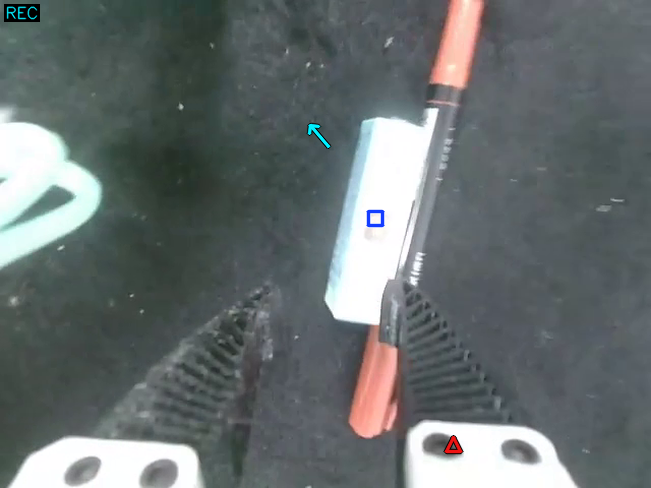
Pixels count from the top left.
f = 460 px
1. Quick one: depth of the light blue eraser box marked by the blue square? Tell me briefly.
That's 5.5 inches.
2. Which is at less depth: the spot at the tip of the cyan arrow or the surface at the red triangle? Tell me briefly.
The surface at the red triangle, it seems.
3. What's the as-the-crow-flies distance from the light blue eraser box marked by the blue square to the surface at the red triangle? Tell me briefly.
About 2.9 inches.
